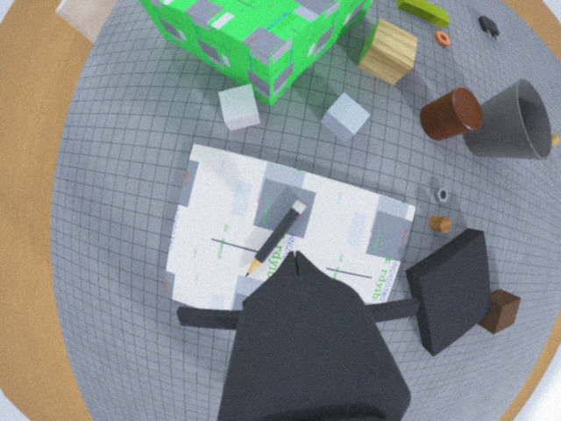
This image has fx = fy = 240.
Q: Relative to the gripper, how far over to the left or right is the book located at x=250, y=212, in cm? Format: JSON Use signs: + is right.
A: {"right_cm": -3.8}
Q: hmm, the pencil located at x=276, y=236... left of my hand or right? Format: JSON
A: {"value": "left"}
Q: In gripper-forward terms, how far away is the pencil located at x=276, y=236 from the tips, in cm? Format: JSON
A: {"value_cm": 3.3}
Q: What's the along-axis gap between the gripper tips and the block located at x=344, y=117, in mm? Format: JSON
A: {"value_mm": 42}
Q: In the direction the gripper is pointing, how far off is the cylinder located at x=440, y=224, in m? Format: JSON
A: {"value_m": 0.038}
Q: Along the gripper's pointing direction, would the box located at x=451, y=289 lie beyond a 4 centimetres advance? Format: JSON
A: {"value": false}
